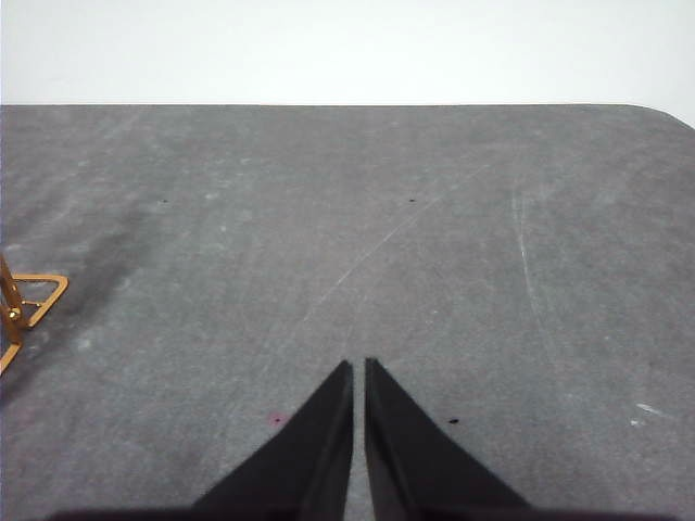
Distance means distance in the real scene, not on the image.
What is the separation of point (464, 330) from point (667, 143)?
0.442m

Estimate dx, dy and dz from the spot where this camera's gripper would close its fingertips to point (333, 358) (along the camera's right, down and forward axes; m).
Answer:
(-0.014, 0.029, 0.164)

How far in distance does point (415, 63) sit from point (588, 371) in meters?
0.507

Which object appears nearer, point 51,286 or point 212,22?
point 51,286

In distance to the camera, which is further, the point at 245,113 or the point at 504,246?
the point at 245,113

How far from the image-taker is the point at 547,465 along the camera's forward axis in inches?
9.12

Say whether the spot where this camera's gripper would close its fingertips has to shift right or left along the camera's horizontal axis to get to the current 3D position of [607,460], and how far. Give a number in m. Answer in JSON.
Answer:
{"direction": "right", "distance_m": 0.119}

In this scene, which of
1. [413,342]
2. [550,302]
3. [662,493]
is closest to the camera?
[662,493]

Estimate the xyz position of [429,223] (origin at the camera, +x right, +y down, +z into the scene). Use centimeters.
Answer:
(6.3, -3.1, 41.9)

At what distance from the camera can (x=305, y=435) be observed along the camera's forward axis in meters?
0.085

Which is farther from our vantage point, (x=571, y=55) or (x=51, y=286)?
(x=571, y=55)

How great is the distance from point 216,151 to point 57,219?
18.3cm

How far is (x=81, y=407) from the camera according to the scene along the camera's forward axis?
0.841ft

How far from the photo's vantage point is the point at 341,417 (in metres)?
0.094

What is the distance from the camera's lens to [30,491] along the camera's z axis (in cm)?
21.7

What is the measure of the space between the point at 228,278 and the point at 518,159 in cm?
34.9

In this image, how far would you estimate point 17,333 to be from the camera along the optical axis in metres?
0.292

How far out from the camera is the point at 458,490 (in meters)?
0.070

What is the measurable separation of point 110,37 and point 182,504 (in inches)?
24.73

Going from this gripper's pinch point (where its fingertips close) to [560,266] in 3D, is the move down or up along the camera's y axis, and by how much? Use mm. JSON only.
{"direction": "up", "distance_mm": 24}

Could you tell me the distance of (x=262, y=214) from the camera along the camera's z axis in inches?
16.88

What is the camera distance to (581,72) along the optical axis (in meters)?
0.673

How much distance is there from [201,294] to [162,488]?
0.140 meters

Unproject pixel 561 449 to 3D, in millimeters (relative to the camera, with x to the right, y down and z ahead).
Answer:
(100, 93, 239)

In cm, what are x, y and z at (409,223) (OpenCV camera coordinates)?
(4.6, -3.1, 41.9)

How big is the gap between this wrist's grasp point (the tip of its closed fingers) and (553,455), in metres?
0.160

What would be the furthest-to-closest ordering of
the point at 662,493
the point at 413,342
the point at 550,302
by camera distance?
1. the point at 550,302
2. the point at 413,342
3. the point at 662,493
